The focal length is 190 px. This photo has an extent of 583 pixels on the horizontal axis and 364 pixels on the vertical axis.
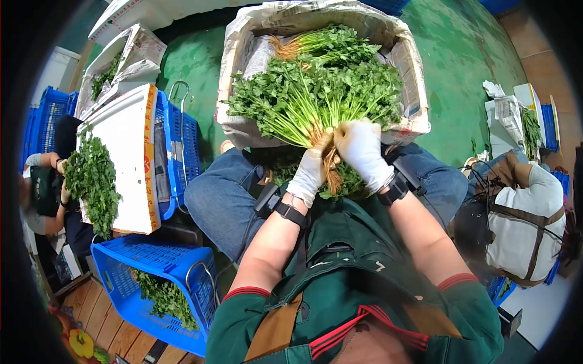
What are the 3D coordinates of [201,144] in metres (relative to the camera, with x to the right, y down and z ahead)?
(-0.463, -0.196, 0.743)

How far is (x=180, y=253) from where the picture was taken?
21.50 inches

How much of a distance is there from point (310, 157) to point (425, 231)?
257 millimetres

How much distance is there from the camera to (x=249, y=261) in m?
0.304

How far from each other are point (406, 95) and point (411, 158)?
0.713 ft

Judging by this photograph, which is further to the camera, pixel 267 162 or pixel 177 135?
pixel 267 162

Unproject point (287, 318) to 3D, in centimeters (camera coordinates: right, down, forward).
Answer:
(-1.7, 14.0, 16.6)

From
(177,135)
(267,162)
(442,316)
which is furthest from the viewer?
(267,162)

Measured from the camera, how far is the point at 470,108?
0.682m

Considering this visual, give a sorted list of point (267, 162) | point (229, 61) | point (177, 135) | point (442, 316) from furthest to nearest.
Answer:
point (267, 162) → point (177, 135) → point (229, 61) → point (442, 316)

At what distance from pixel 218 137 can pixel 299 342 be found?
2.657ft

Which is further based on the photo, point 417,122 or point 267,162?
point 267,162

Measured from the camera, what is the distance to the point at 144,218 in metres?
0.387

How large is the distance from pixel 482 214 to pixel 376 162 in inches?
20.67

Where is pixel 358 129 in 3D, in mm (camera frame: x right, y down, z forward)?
(91, -99, 295)

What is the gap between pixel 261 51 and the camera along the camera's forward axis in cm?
48.1

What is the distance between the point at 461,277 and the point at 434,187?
11.34 inches

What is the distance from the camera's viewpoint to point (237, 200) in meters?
0.355

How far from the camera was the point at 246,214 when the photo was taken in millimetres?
361

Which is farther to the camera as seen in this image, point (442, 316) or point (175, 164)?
point (175, 164)

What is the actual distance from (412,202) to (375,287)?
0.544 ft

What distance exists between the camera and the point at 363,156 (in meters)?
0.292

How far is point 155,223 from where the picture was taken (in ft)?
1.364
